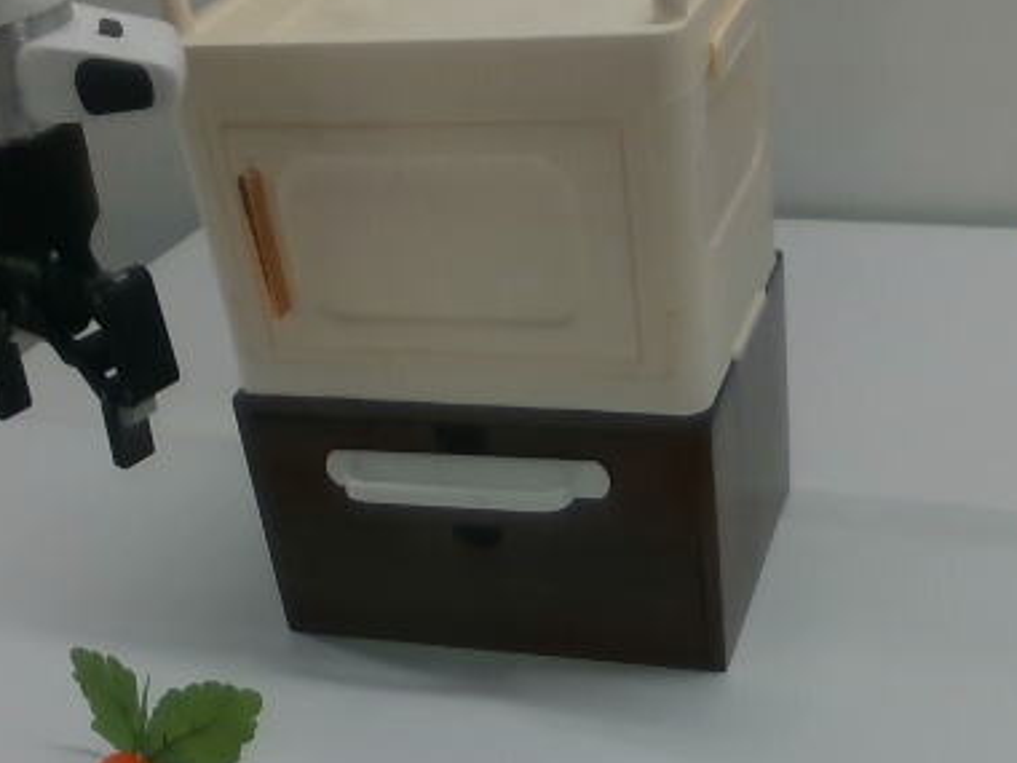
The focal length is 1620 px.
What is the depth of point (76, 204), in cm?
74.2
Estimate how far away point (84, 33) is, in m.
0.70
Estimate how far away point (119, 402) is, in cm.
77.8
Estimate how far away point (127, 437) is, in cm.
79.0
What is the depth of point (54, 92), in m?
0.70
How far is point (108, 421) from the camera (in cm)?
78.5
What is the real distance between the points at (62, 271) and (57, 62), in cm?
9.8
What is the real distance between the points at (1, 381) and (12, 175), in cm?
15.2
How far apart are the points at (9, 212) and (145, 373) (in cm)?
9.4
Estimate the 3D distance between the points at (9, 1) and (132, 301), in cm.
13.8
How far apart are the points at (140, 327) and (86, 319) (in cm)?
4.3
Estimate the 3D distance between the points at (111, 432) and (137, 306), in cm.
7.2
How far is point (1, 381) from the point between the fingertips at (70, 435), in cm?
4.8
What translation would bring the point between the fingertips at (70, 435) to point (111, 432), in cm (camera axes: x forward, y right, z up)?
-4.3, 3.1, -0.2
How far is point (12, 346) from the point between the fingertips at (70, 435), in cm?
5.7
